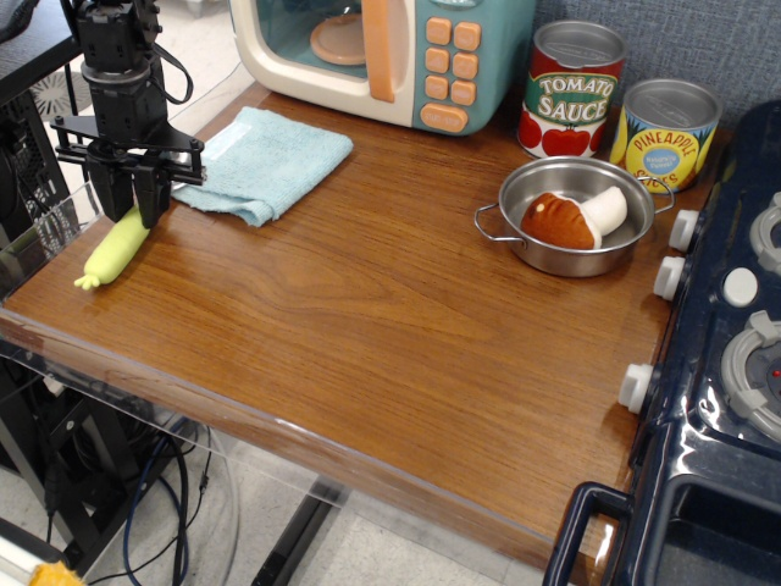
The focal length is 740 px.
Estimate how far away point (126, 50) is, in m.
0.433
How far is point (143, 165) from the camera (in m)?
0.480
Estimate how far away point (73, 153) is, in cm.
49.2
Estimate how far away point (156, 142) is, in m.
0.475
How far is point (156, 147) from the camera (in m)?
0.472
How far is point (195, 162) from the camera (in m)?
0.482
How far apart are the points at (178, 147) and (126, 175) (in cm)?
6.4
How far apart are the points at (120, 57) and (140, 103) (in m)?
0.033
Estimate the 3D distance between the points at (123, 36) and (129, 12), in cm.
1.5
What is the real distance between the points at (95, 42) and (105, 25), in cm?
1.3
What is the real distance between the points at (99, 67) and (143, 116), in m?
0.040
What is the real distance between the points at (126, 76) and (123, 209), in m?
0.109
